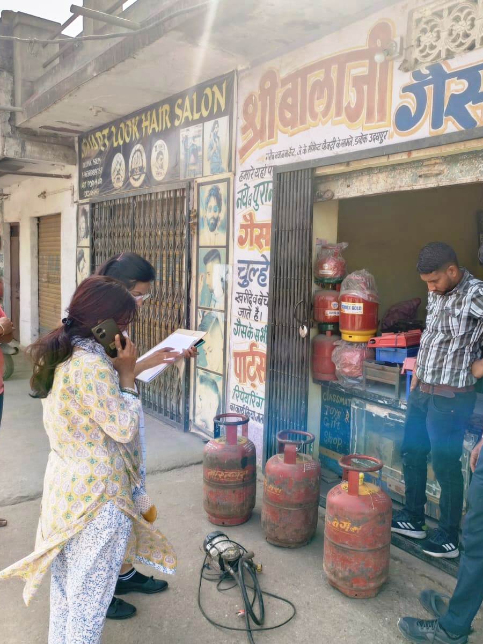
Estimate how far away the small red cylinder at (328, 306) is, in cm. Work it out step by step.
Edges: (334, 289), (334, 329)
Actual size ≈ 32.5 cm
Apparent size = 329 − 289 = 40 px
Focal length ≈ 530 px
Depth = focal length × actual size ÷ apparent size = 530 × 32.5 ÷ 40 = 430.6 cm
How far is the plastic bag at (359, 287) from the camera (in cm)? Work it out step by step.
Edges: (340, 287), (376, 287)
Actual size ≈ 28.6 cm
Apparent size = 376 − 340 = 36 px
Depth = focal length × actual size ÷ apparent size = 530 × 28.6 ÷ 36 = 421.1 cm
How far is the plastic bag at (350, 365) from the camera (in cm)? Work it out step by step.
Edges: (350, 342), (350, 385)
Actual size ≈ 34.9 cm
Apparent size = 385 − 342 = 43 px
Depth = focal length × actual size ÷ apparent size = 530 × 34.9 ÷ 43 = 430.2 cm
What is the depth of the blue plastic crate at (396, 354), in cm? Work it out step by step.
Edges: (374, 356), (417, 354)
Actual size ≈ 32.2 cm
Apparent size = √((417 − 374)² + (356 − 354)²) = 43 px
Depth = focal length × actual size ÷ apparent size = 530 × 32.2 ÷ 43 = 396.9 cm
